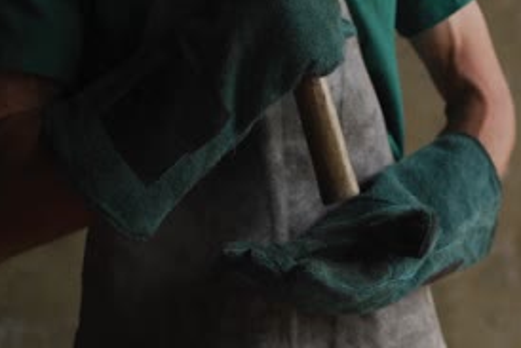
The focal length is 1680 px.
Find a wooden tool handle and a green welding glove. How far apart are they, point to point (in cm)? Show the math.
Wooden tool handle: pixel (326, 141), depth ≈ 168.2 cm
Green welding glove: pixel (204, 78), depth ≈ 158.6 cm
Difference in the image plane ≈ 12.5 cm
Depth difference = 168.2 - 158.6 = 9.6 cm
Straight-line distance = √(difference in the image plane² + depth difference²) = √(12.5² + 9.6²) = 15.8 cm
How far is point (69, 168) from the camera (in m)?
1.61
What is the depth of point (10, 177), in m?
1.67
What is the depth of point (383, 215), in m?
1.65
